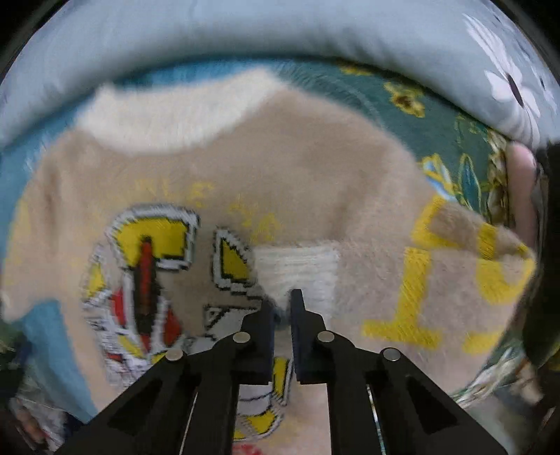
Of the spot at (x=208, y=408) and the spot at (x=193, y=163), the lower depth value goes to the spot at (x=208, y=408).
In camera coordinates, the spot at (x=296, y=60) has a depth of 137 millimetres.
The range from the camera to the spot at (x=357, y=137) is 142 millimetres.
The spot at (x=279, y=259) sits 134 millimetres from the camera.
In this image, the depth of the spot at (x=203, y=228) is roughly 133 millimetres.
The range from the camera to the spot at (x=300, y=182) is 138 millimetres.
